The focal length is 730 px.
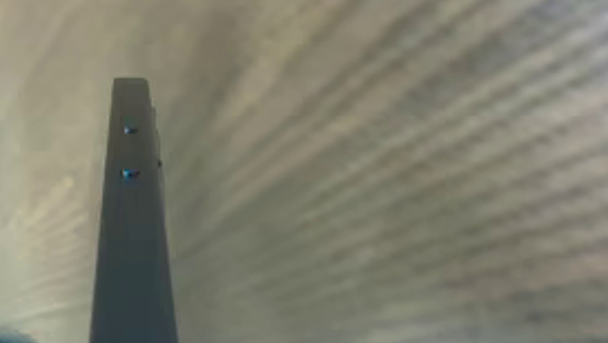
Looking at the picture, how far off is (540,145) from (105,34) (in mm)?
262

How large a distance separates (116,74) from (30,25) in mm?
139

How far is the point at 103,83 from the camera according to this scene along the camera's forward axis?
0.394 metres

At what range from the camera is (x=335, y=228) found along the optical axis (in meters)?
0.257

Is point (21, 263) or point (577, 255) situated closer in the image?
point (577, 255)

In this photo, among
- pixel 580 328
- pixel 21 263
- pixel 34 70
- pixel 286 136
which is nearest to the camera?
pixel 580 328

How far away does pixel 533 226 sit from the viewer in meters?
0.201

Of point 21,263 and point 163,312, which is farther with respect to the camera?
point 21,263

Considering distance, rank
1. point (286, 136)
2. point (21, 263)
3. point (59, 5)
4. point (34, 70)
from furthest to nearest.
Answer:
1. point (21, 263)
2. point (34, 70)
3. point (59, 5)
4. point (286, 136)

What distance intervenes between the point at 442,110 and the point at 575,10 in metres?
0.044

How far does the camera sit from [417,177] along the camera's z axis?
22.9 cm

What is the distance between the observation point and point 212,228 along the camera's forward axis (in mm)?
316

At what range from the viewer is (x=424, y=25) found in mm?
227

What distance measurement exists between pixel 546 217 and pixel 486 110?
0.033 meters

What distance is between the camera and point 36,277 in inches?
19.60

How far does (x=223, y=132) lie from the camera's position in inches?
12.10

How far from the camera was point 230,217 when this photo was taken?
1.001 feet

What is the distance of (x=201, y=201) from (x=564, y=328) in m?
0.169

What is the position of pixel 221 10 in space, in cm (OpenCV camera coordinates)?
(-3.5, -6.7, 30.4)

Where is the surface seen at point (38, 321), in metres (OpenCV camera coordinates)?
(-0.193, 0.110, 0.499)

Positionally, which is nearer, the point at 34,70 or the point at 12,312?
the point at 34,70

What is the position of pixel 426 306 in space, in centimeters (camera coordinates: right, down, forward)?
(3.6, 4.1, 22.8)

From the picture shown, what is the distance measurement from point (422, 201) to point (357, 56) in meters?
0.053
